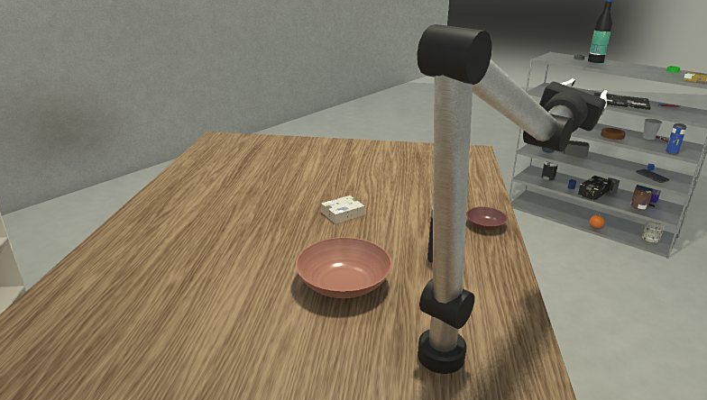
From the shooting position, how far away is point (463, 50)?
55.9 cm

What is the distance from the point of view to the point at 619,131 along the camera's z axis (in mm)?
2556

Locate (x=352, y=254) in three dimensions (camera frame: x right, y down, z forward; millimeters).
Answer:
(-3, 117, 1105)

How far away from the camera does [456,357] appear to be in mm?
820

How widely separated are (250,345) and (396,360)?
25.1 cm

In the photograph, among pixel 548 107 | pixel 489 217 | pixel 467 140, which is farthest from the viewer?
pixel 489 217

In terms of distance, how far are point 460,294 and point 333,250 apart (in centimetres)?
38.5

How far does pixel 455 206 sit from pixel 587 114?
438 mm

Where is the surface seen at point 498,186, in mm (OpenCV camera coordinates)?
(413, -37, 1463)

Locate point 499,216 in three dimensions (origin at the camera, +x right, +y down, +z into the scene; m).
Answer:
(0.362, 0.042, 1.273)

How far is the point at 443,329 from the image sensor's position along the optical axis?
0.807 meters

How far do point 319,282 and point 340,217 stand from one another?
0.257 m

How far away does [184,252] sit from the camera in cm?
114.8

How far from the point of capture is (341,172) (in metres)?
1.544

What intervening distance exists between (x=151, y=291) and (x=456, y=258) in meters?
0.623

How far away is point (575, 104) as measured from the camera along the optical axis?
920 mm

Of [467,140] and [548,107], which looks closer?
[467,140]

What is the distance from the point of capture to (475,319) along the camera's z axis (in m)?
0.951

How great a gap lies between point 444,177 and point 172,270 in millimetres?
673

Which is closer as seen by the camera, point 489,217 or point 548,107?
point 548,107

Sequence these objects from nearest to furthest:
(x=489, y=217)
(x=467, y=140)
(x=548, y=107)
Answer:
(x=467, y=140) < (x=548, y=107) < (x=489, y=217)

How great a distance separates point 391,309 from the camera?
97.6 centimetres
